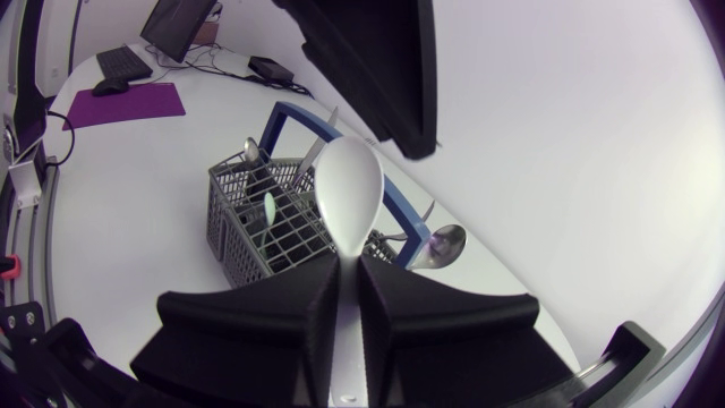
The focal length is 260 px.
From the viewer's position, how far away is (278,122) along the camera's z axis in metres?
0.280

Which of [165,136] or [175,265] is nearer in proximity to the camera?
[175,265]

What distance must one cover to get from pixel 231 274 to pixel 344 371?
21.7 cm

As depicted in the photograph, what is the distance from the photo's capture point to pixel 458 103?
0.670 m

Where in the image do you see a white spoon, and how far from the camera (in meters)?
(348, 194), 0.097 meters

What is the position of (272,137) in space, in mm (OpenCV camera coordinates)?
(-95, -64, 293)

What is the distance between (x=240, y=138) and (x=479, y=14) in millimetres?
747

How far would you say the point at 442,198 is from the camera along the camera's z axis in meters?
0.752

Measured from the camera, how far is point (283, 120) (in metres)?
0.282

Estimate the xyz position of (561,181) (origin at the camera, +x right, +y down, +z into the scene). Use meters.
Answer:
(0.550, -0.024, 0.512)

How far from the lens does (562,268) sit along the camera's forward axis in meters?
0.523

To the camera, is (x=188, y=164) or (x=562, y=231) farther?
(x=562, y=231)

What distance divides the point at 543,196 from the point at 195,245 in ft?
2.534

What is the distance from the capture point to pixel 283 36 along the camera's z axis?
43.84 inches

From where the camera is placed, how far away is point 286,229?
0.817 ft

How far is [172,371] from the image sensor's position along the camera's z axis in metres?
0.029

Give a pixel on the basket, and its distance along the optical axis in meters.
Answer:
(232,255), 0.255 meters

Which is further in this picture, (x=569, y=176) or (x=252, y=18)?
(x=252, y=18)

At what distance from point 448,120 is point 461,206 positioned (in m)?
0.258
